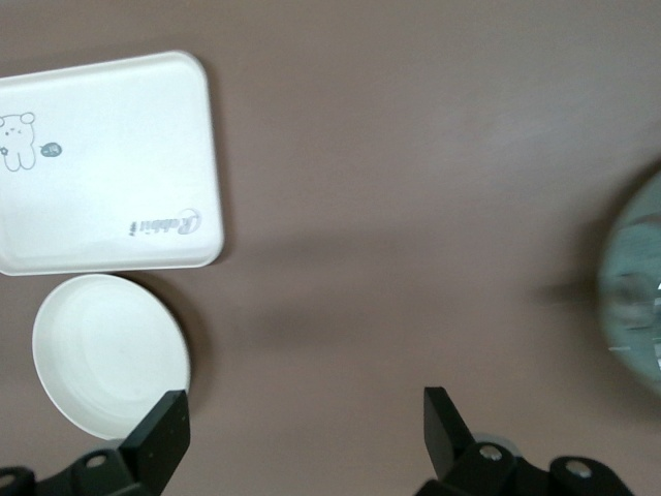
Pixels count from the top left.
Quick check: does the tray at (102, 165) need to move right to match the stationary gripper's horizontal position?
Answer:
Yep
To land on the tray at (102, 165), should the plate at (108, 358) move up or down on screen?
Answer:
Up
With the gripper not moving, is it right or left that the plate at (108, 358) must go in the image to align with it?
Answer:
Right
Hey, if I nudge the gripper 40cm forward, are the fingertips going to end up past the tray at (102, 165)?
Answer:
Yep
